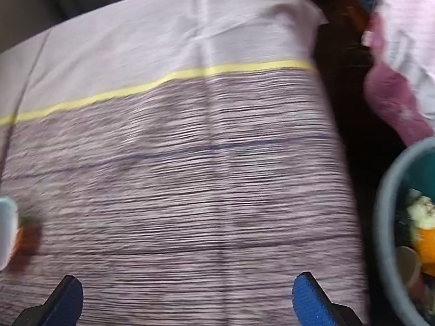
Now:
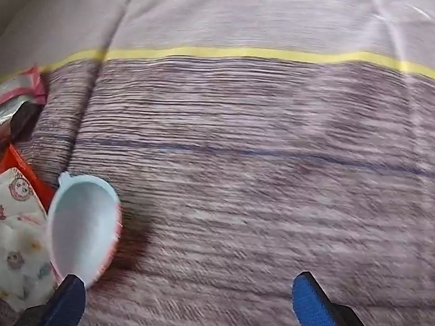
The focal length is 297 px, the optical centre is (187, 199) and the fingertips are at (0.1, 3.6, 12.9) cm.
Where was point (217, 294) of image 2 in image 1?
[79, 258]
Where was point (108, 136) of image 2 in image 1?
[17, 174]
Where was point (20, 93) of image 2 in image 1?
out of view
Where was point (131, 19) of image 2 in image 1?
[31, 88]
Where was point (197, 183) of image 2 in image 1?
[64, 192]
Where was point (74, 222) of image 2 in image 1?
out of view
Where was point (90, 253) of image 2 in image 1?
[6, 247]
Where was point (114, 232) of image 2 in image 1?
[16, 230]
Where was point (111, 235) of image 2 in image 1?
[14, 232]
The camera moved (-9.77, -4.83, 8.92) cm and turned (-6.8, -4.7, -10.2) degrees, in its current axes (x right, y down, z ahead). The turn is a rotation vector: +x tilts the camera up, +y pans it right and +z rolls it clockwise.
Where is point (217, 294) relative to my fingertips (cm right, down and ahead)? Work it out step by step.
Match in image 1: (79, 258)
Lens distortion: too large to triangulate
Depth by eye ≈ 16.5 cm
Right of the camera ≈ 1.7 cm
Down from the camera ≈ 5.5 cm
From the fingertips = (right, down, depth) - fingertips = (1.7, 5.5, 16.5) - (0.1, 3.6, 12.9) = (1.6, 1.9, 3.6) cm
Would closing now pinch that exact spot? no
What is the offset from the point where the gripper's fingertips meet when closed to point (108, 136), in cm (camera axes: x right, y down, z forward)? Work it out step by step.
Match in image 1: (17, 174)
Lens distortion: too large to triangulate
Depth by eye ≈ 21.6 cm
Right of the camera ≈ -6.0 cm
Down from the camera ≈ -4.7 cm
From the fingertips = (right, down, depth) - fingertips = (-6.0, -4.7, 21.6) - (0.1, 3.6, 12.9) = (-6.1, -8.3, 8.7) cm
Would closing now pinch that exact spot? no
